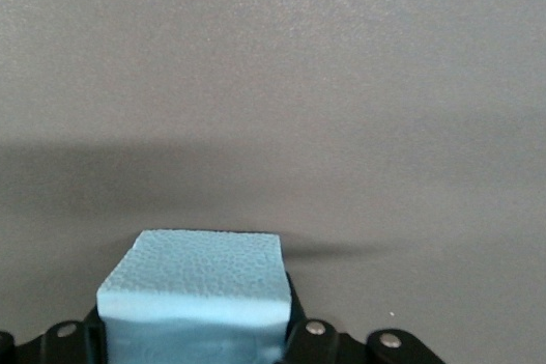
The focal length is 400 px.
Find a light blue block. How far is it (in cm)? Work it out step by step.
Position in the image: (194, 304)
Endpoints: (102, 316), (288, 316)
Apparent size = 288 - 102 = 186 px
Real size ≈ 5.6 cm
Depth = focal length · real size / apparent size = 400 · 5.6 / 186 = 12.0 cm
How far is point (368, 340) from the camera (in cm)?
10.9
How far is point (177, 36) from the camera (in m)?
0.159
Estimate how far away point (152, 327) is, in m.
0.119
